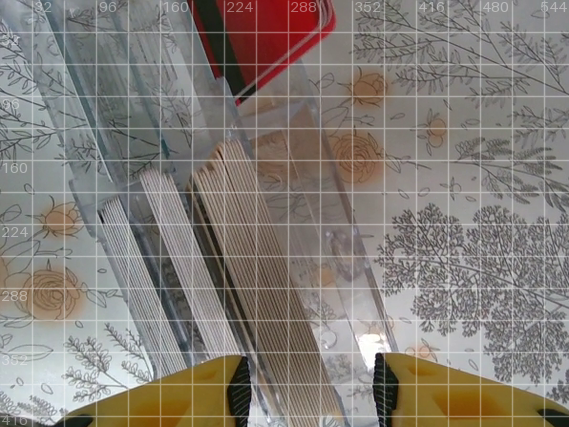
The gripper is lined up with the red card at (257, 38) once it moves 1 inch left and 3 inches up.
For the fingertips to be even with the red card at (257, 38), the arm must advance 2 inches.
